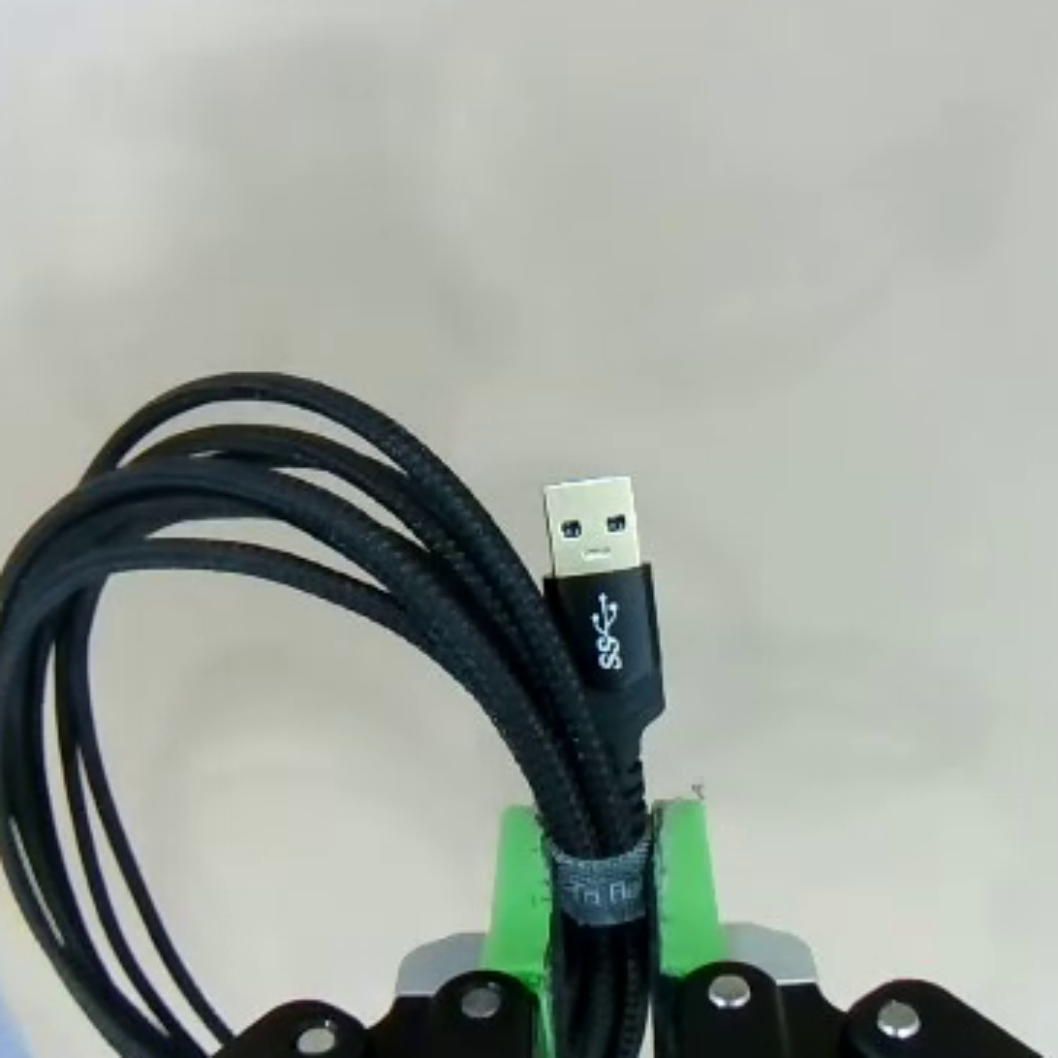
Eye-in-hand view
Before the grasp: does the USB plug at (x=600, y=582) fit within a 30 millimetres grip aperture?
Yes
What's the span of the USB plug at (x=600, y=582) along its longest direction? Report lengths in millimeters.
Approximately 36 millimetres
